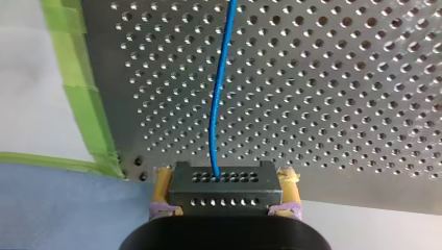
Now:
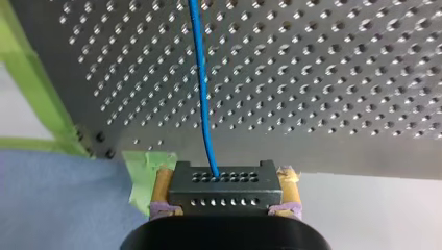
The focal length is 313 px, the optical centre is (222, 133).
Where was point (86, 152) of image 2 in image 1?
[121, 174]
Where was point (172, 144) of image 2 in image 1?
hidden
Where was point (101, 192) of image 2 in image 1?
[126, 210]
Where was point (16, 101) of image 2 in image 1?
[68, 127]
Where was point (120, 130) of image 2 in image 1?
[156, 156]
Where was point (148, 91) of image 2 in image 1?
[187, 125]
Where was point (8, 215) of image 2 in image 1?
[33, 228]
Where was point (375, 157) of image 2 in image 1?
[375, 191]
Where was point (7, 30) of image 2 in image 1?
[77, 70]
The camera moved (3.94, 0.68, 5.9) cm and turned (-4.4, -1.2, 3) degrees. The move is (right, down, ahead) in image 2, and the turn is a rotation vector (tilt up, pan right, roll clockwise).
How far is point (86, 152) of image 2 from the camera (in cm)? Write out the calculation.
Same point in image 1: (121, 174)
Lens distortion: small
Without the rotation = (121, 174) rotated by (4.4, 1.2, -3) degrees = (131, 155)
Disparity in x = 131 - 86 = 45 px
Pixels from centre = 131 - 222 = -91 px
Depth = (focal length · move right - pixels from centre · move ahead) / disparity = (313 · 3.94 - (-91) · 5.9) / 45 = (1233.22 - (-536.9)) / 45 = 1770.12 / 45 = 39.3 cm
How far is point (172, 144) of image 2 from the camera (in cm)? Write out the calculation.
Same point in image 1: hidden, so can't triangulate
Depth by eye ≈ 36.6 cm
